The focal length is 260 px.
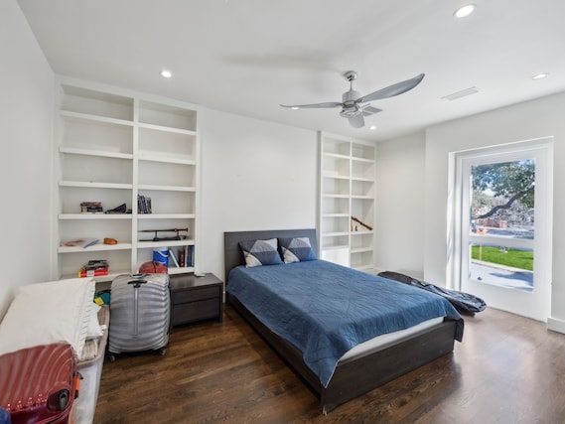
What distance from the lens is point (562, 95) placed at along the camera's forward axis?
10.1ft

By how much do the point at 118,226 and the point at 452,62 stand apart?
3.93 m

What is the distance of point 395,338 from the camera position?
217cm

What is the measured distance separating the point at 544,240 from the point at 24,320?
5203 mm

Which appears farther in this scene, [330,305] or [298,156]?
[298,156]

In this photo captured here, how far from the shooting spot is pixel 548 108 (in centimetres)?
317

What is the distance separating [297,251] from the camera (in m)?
3.97

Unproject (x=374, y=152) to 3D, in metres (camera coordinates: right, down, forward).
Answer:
(1.89, -1.24, 5.40)

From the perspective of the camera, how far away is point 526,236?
3545 mm

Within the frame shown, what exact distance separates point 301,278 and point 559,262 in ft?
9.74

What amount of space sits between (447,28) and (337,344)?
2.43m

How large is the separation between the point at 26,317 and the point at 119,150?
7.07ft

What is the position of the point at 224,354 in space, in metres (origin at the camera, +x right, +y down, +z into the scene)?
(-0.56, 1.36, 2.40)

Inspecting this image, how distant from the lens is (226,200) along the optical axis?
3.72m

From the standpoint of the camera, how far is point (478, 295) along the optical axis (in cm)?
403

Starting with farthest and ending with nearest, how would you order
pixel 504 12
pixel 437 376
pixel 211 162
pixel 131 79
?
pixel 211 162
pixel 131 79
pixel 437 376
pixel 504 12

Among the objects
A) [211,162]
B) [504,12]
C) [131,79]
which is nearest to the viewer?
[504,12]

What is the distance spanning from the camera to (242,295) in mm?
3088

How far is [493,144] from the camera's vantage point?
3613 mm

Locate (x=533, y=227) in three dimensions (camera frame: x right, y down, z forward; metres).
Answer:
(3.23, 0.20, 3.47)

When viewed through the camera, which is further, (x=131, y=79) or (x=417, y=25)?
(x=131, y=79)

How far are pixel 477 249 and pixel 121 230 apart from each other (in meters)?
5.06
